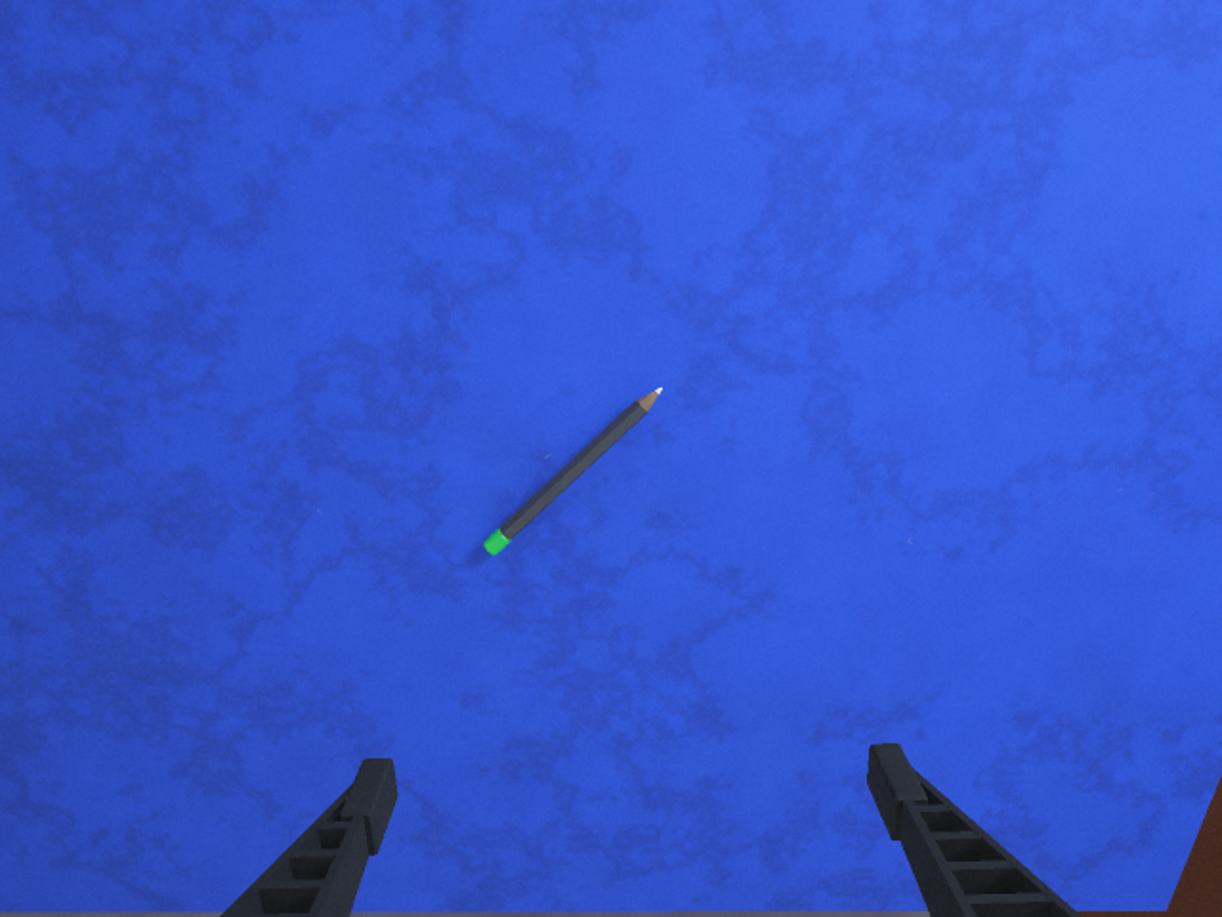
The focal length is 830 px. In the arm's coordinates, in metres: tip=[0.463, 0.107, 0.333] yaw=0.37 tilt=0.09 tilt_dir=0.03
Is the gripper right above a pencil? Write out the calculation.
Pencil: pixel (569, 472)
Spot straight below the gripper: (569, 381)
Gap right in the image ≈ -0.003 m
Gap up in the image ≈ -0.049 m
Image right, in the arm's axes = (cos(yaw), sin(yaw)) = (cos(0.37), sin(0.37)) = (0.932, 0.362)
Image up, in the arm's axes = (-sin(yaw), cos(yaw)) = (-0.362, 0.932)
Move = gap right · image right + gap up · image up = -0.003 · (0.932, 0.362) + (-0.049) · (-0.362, 0.932) = (0.015, -0.047) m
New position = tip + move = (0.463, 0.107) + (0.015, -0.047) = (0.478, 0.060) m
Distance to move = √(0.015² + (-0.047)²) = 0.049 m
Lined up (within 0.02 m)? 0.049 ≥ 0.02, so no
